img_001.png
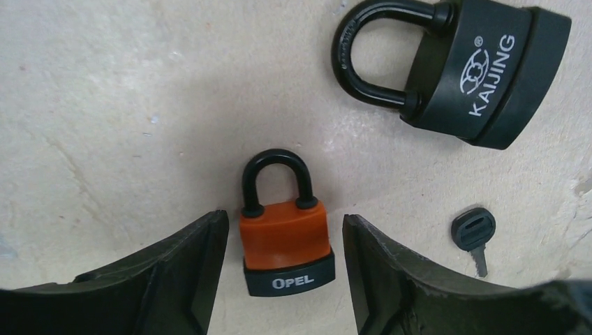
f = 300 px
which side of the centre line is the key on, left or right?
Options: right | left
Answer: right
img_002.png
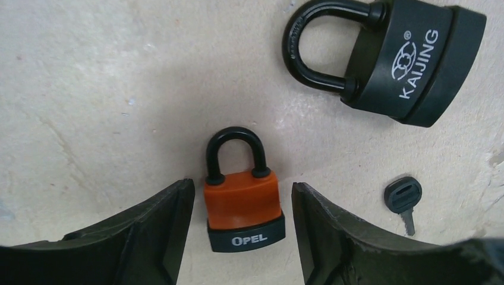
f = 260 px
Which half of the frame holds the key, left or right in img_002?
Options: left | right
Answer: right
